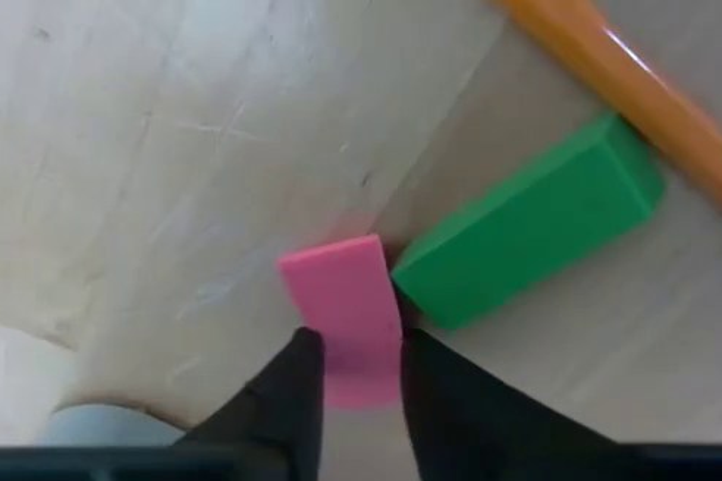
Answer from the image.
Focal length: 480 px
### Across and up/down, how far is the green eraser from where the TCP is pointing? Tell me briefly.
Jog 1.0in to the right and 1.4in up.

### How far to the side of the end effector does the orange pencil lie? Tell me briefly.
Best guess: 1.7in to the right.

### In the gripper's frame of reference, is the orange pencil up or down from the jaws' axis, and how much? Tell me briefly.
Nudge it 2.1in up.

